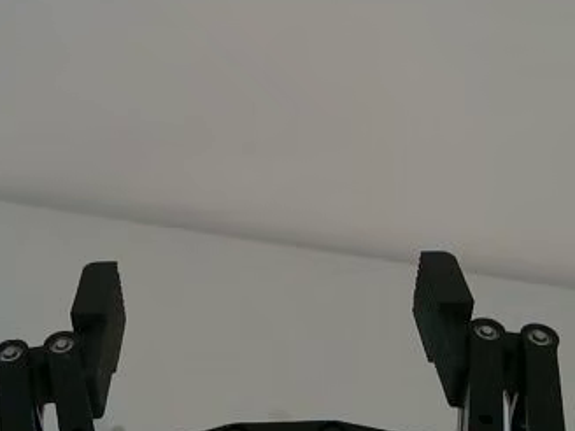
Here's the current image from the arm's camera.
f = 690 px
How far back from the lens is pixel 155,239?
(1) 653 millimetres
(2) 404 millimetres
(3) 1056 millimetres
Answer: 2
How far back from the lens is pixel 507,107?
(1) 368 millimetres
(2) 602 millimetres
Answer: 1
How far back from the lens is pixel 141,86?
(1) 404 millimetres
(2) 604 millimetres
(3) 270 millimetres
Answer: 1
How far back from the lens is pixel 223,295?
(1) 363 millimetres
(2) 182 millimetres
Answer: 1
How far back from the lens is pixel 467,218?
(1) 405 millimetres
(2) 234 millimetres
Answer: 1
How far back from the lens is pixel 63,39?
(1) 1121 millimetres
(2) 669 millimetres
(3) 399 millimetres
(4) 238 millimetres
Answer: 3
